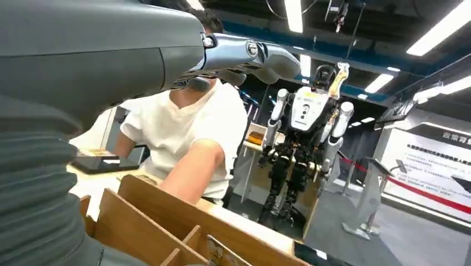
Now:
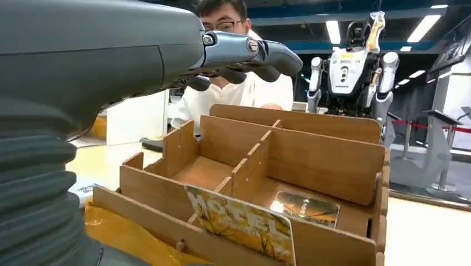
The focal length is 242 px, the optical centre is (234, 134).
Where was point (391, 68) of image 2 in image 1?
[346, 117]
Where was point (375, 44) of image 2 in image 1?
[336, 91]
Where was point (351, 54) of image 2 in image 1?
[315, 94]
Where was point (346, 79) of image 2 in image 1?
[305, 117]
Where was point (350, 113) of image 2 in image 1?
[303, 149]
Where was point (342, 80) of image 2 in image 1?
[302, 117]
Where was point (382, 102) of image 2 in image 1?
[333, 145]
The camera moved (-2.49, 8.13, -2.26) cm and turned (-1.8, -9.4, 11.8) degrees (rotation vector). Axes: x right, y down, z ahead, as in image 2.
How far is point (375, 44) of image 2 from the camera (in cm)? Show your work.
In image 1: (336, 91)
Lens distortion: small
Without the rotation = (336, 91) rotated by (1.8, 9.4, -11.8) degrees = (374, 53)
Shift in y = 53 - 44 = 9 px, too small to triangulate
Estimated depth ≈ 182.0 cm
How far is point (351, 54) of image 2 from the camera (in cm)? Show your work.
In image 1: (315, 94)
Lens distortion: small
Without the rotation = (315, 94) rotated by (1.8, 9.4, -11.8) degrees = (351, 62)
Shift in y = 62 - 54 = 8 px, too small to triangulate
Estimated depth ≈ 189.0 cm
